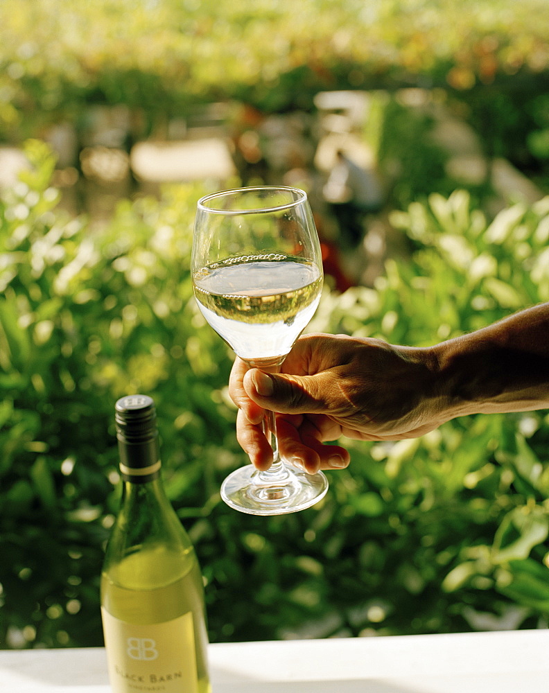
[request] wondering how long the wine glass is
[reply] 7.4 inches.
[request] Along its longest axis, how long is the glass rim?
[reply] 2.5 inches.
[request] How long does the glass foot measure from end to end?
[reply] 2.6 inches.
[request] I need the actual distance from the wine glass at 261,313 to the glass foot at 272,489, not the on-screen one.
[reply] 5.2 inches.
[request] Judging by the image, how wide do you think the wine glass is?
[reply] 2.5 inches.
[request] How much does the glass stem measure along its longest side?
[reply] 3.0 inches.
